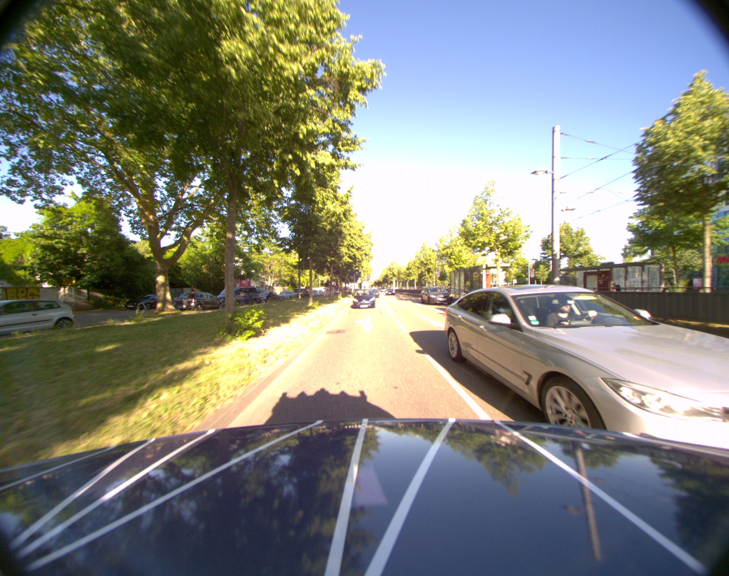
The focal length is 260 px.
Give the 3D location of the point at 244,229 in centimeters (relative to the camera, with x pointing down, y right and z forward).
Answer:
(-410, -812, 1716)

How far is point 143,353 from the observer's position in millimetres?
6182

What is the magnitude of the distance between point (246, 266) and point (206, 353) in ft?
114

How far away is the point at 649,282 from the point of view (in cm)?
1786

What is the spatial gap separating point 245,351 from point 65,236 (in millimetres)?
25791

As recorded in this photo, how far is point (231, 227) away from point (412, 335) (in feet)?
21.2

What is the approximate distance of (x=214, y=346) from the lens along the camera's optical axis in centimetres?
666

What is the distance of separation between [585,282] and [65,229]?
45971 millimetres

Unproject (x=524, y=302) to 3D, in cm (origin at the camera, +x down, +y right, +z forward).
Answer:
(21, 280, 452)

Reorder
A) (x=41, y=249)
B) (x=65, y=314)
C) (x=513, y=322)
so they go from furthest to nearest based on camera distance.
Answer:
(x=41, y=249) > (x=65, y=314) > (x=513, y=322)

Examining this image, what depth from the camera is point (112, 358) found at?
575 cm

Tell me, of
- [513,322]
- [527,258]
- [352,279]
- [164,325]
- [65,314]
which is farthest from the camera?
[352,279]

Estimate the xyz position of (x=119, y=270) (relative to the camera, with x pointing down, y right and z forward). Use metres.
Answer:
(-1.71, -20.52, 21.27)

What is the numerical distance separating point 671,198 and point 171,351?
13.7m

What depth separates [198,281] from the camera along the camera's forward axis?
34.3m

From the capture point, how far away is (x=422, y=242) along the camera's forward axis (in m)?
36.6

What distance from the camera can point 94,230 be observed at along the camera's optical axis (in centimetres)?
2306

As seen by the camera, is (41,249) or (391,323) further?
(41,249)

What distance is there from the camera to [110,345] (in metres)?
6.76

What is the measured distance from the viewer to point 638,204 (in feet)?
25.7

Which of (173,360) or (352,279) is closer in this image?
(173,360)

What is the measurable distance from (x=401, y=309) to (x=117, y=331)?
14.3 meters

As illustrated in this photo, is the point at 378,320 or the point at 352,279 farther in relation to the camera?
the point at 352,279
